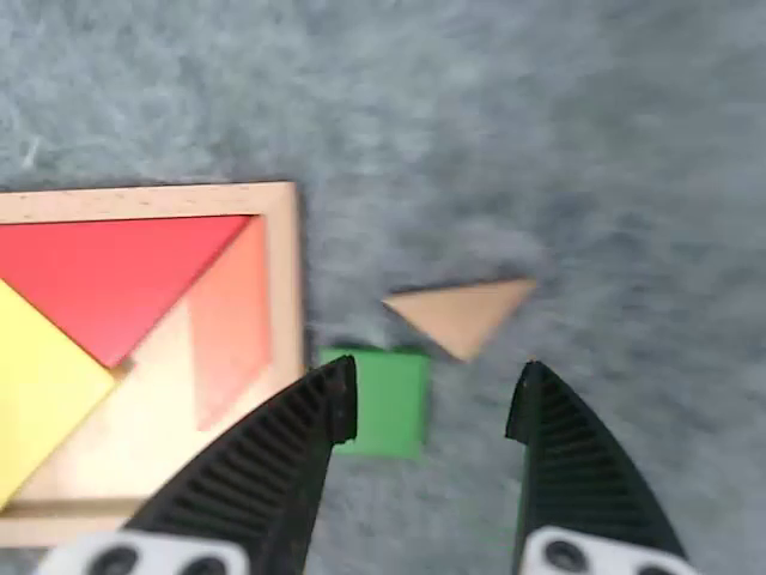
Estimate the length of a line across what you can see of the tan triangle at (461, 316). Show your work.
Real span ≈ 2.5 cm
Opposite edges: (458, 287), (468, 361)
Span in pixels = √((468 - 458)² + (361 - 287)²) = 75 px
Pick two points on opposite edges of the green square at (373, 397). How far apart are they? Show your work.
Real span ≈ 3.6 cm
Opposite edges: (371, 454), (375, 349)
Span in pixels = √((375 - 371)² + (454 - 349)²) = 105 px
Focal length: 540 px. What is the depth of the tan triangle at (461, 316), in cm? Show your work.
Distance from the camera = focal length · real span / span in pixels = 540 · 2.5 / 75 = 18.0 cm
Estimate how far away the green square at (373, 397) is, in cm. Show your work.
Distance from the camera = focal length · real span / span in pixels = 540 · 3.6 / 105 = 18.5 cm
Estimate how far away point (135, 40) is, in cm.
16.8
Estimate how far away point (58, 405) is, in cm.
17.9
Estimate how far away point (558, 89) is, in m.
0.170
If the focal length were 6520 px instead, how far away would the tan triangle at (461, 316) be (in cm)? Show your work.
Distance from the camera = focal length · real span / span in pixels = 6520 · 2.5 / 75 = 217.3 cm
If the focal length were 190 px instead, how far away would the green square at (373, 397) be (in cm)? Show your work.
Distance from the camera = focal length · real span / span in pixels = 190 · 3.6 / 105 = 6.5 cm
